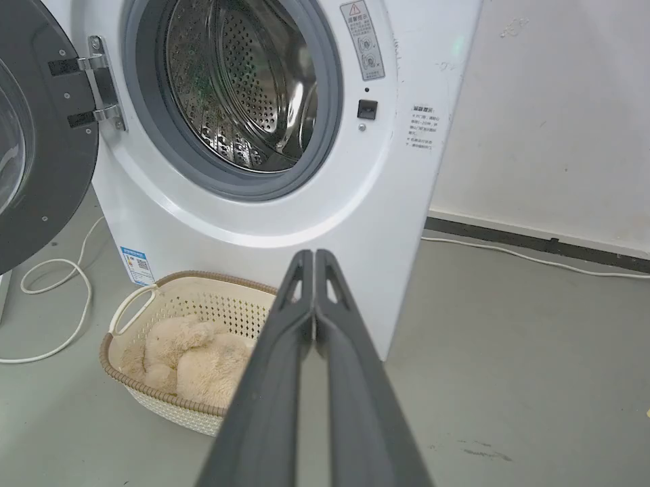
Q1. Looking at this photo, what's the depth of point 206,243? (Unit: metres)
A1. Depth: 0.599m.

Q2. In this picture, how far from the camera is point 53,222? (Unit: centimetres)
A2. Around 49.4cm.

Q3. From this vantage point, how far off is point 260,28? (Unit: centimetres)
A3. The depth is 66.9cm.

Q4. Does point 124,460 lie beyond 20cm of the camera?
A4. yes

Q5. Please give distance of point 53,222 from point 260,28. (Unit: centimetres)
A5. Best guess: 53.9cm.

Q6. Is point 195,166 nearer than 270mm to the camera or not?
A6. no

